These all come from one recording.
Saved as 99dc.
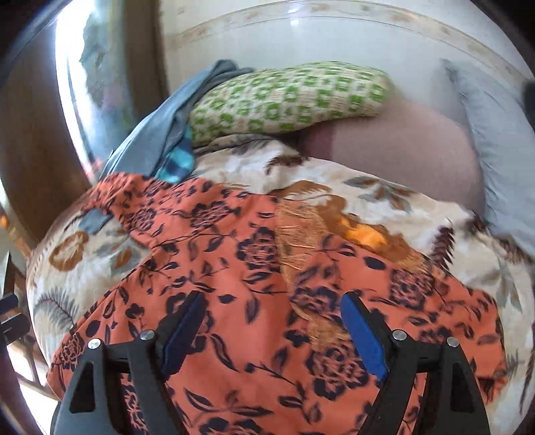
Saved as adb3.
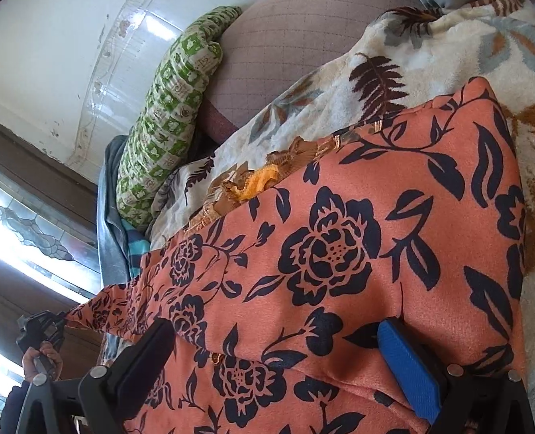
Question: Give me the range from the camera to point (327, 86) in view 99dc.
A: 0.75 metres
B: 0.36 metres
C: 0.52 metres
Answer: B

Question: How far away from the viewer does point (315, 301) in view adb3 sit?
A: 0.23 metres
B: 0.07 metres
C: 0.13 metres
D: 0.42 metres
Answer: C

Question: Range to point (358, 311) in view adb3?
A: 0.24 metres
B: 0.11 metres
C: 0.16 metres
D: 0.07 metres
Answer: B

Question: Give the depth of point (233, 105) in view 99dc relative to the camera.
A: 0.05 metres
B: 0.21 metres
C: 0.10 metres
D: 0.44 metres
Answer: D

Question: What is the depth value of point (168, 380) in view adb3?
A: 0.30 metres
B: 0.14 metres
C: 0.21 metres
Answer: C

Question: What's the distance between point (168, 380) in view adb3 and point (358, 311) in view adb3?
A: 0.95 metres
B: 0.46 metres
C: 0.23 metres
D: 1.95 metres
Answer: C

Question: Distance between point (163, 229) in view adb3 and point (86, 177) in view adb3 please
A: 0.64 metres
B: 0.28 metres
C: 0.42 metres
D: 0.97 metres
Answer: D

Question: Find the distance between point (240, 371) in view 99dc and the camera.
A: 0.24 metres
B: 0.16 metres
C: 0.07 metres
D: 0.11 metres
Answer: B

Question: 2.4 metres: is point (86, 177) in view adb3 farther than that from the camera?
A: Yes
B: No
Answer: B

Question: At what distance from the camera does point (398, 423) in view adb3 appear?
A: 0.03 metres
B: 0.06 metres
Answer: B

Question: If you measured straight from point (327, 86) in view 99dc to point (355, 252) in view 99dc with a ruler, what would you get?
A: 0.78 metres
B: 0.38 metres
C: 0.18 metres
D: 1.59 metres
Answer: B

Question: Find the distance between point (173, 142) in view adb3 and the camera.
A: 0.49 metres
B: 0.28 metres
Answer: A

